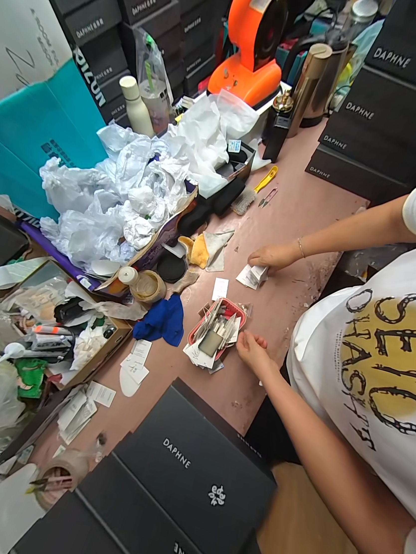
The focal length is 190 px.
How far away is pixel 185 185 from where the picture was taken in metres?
0.537

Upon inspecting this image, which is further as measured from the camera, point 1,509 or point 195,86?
point 195,86

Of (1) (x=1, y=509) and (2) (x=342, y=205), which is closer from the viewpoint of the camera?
(1) (x=1, y=509)

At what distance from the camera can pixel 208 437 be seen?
1.359ft

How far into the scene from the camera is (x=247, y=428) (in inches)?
19.34

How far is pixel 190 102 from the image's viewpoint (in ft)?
2.294

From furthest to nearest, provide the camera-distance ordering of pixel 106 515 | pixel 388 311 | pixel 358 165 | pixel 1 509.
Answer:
pixel 358 165, pixel 1 509, pixel 106 515, pixel 388 311

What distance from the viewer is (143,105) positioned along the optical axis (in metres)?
0.572

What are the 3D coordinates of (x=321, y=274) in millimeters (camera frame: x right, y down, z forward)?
(365, -9, 594)

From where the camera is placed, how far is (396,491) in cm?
17.6

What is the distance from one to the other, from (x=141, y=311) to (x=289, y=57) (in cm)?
102.7

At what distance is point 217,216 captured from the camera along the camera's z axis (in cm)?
66.2

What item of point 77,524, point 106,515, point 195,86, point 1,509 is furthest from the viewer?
point 195,86

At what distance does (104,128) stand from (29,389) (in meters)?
0.656

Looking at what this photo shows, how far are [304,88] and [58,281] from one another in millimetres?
980

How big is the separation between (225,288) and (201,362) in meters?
0.228

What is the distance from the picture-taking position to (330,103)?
759 mm

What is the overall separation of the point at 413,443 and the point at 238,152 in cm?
76.3

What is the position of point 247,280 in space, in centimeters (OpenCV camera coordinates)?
(12.7, 1.2, 58.9)

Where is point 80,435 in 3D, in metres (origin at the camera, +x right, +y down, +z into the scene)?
(-0.344, 0.429, 0.501)

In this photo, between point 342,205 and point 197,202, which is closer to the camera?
point 197,202

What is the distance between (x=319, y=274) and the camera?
594 millimetres

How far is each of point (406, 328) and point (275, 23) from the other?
0.865 metres
